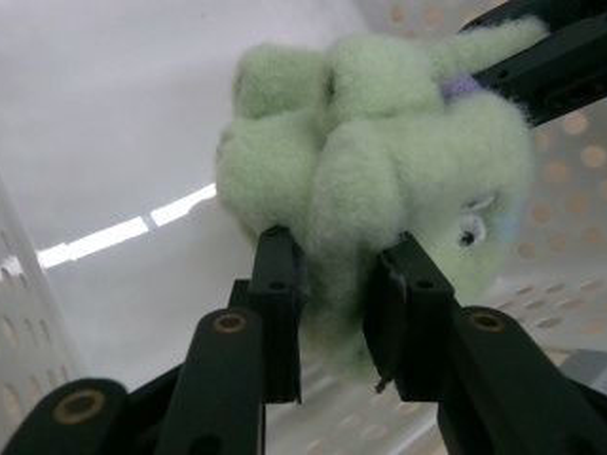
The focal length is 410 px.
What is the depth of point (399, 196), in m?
0.083
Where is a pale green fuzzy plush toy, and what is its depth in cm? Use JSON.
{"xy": [374, 150], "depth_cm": 8.2}
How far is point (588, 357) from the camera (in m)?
0.123
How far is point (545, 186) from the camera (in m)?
0.180
